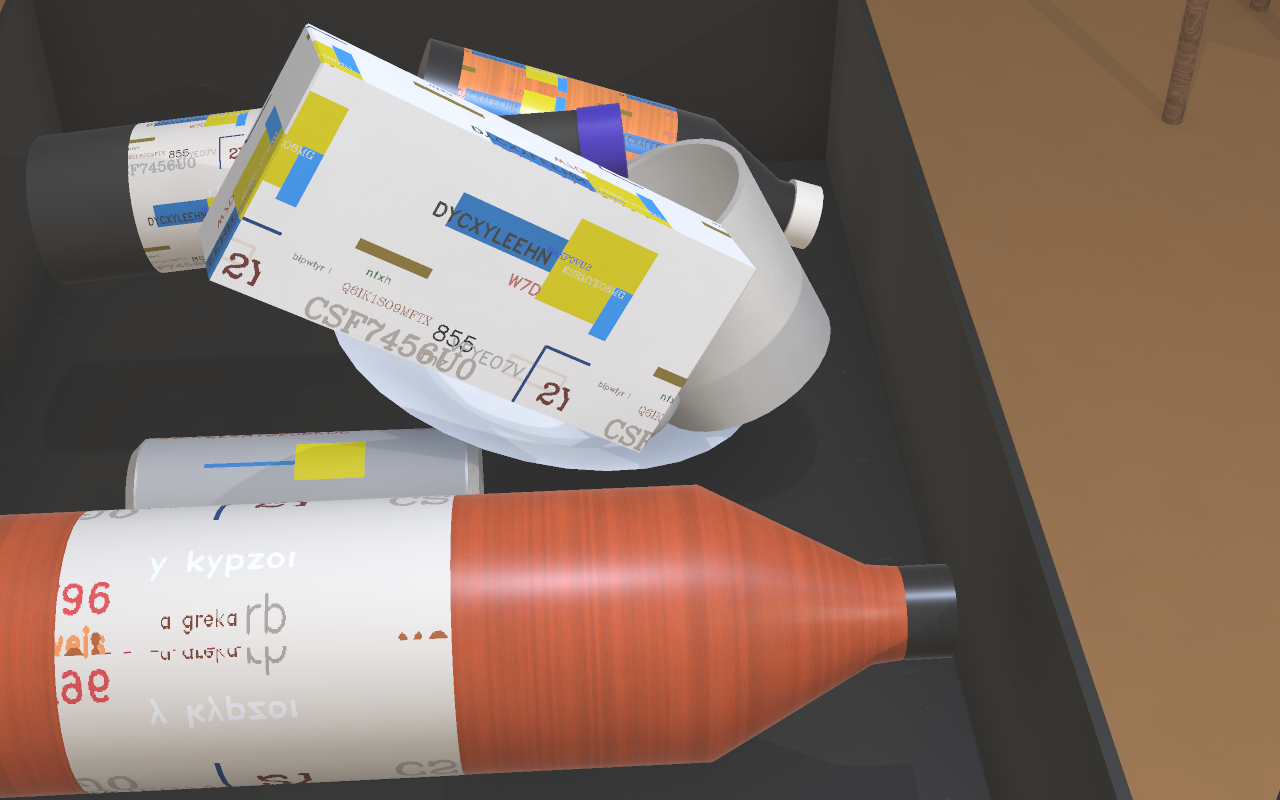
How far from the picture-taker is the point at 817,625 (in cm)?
55.0

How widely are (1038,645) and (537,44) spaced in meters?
0.457

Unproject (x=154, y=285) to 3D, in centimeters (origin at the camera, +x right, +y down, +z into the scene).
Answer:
(-23.3, -5.5, 86.3)

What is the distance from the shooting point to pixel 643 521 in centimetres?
54.7

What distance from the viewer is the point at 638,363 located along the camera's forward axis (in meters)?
0.633

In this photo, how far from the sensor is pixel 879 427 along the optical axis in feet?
2.573

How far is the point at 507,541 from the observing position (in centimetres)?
54.1

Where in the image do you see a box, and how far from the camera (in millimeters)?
(469, 244), 592 millimeters

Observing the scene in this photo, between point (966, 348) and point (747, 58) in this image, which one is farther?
point (747, 58)

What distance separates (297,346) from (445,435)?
157mm

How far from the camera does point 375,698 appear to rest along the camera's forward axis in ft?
1.734

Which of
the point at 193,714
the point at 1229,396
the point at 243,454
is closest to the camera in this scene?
the point at 193,714

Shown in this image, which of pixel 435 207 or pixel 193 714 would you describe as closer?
pixel 193 714

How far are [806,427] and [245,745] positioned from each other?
327 mm

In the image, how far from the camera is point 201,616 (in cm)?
52.7

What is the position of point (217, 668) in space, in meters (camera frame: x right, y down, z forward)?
(-0.123, 0.078, 0.525)

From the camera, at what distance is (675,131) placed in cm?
79.4

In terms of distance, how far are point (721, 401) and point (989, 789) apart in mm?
182
